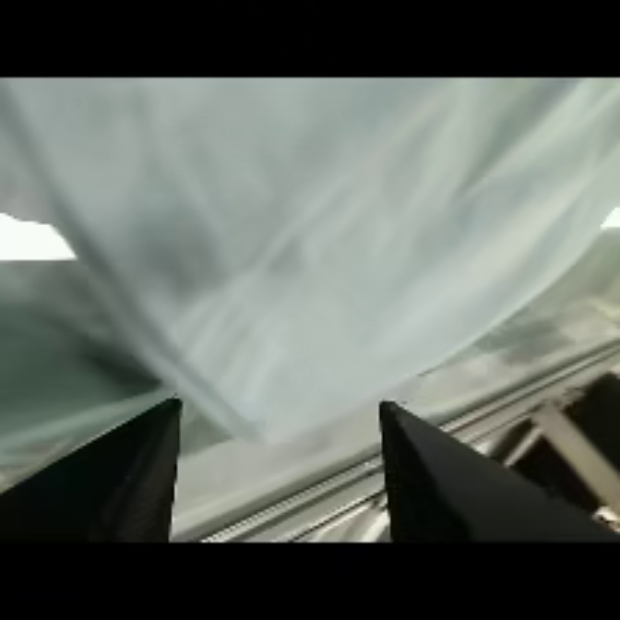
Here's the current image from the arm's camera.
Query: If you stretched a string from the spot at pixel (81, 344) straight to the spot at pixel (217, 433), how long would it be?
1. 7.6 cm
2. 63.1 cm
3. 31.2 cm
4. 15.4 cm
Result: 1.
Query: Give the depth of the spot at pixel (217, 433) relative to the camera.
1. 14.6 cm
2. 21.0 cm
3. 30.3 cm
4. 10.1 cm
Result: 2.
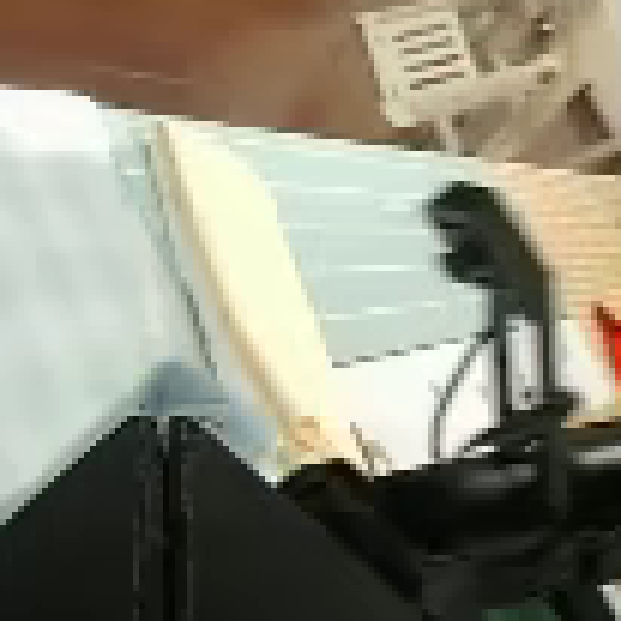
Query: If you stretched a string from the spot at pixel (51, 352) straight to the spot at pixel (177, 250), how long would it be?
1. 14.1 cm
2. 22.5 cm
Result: 2.
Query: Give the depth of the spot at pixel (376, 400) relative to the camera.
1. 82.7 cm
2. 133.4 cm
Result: 2.
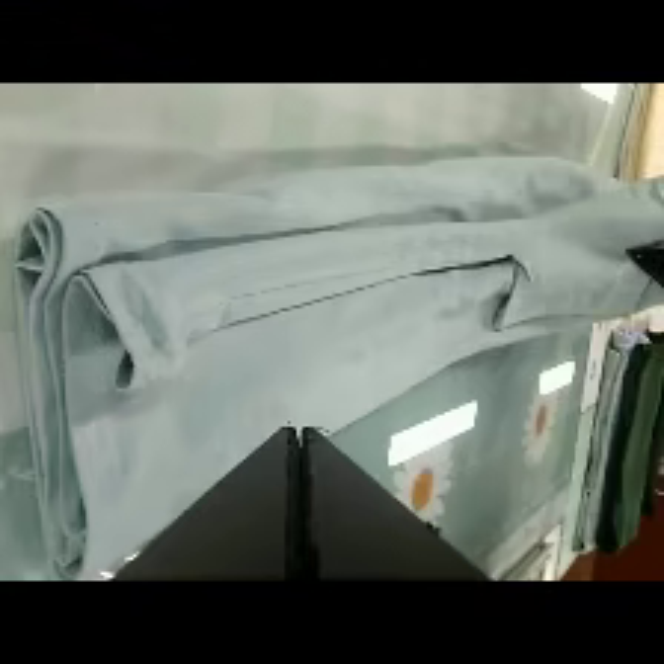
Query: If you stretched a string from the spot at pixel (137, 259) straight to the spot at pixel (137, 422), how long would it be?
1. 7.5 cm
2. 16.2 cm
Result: 1.
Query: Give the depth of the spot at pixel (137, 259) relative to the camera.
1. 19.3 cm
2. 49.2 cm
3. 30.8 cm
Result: 3.
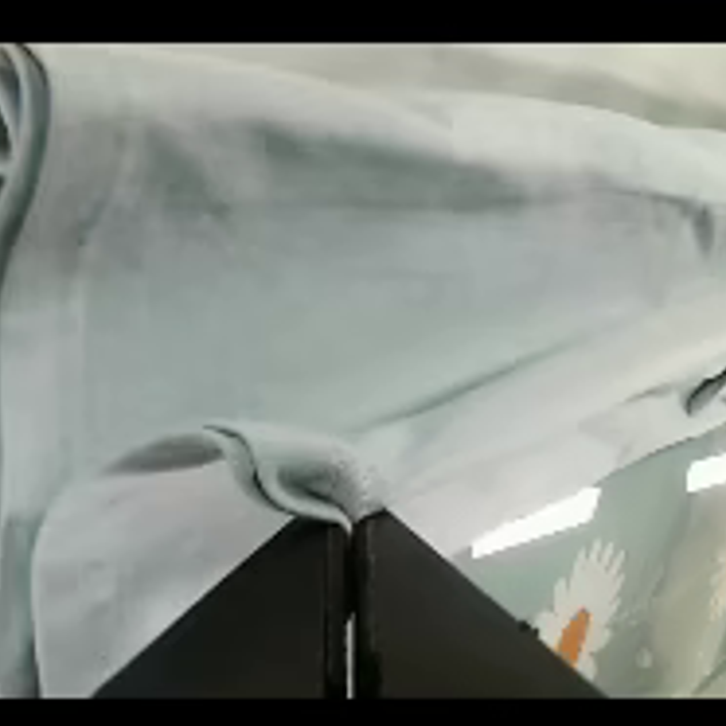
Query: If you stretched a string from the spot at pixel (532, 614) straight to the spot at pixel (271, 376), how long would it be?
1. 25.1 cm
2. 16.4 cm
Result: 1.
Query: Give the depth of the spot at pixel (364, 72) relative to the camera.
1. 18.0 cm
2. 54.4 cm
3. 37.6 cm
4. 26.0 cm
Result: 4.
